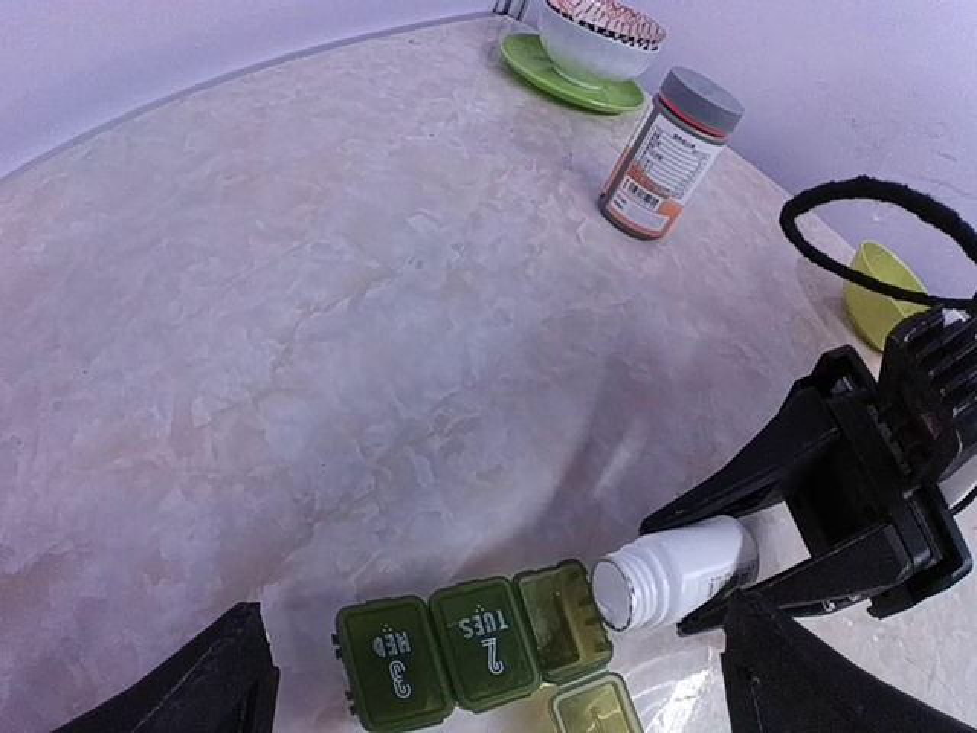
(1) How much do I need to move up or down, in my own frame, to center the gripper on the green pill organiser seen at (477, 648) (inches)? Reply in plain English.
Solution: Aligning the fingers with the green pill organiser seen at (477, 648), as seen in the wrist camera, takes a vertical move of 2.2 inches down.
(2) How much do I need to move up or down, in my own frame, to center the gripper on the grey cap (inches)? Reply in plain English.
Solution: Aligning the fingers with the grey cap, as seen in the wrist camera, takes a vertical move of 4.3 inches up.
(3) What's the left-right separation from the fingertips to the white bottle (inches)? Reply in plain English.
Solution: The off-center distance of the white bottle from the gripper centerline is 1.9 inches right.
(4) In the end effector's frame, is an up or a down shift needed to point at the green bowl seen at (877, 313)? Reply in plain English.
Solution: In the end effector's frame, the vertical direction toward the green bowl seen at (877, 313) is down.
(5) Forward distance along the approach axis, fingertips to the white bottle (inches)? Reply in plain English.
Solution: Projected onto the approach axis, the distance from the fingertips to the white bottle comes to 1.8 inches.
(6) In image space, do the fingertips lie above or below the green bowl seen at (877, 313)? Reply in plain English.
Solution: In the picture, the fingertips are below the green bowl seen at (877, 313).
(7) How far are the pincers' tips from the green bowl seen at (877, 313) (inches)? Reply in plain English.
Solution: The gap between the jaw tips and the green bowl is about 16.2 inches.
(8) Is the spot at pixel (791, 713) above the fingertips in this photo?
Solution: No.
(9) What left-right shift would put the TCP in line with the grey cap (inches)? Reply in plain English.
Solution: The lateral offset of the grey cap from the gripper fingertips is 4.4 inches right.
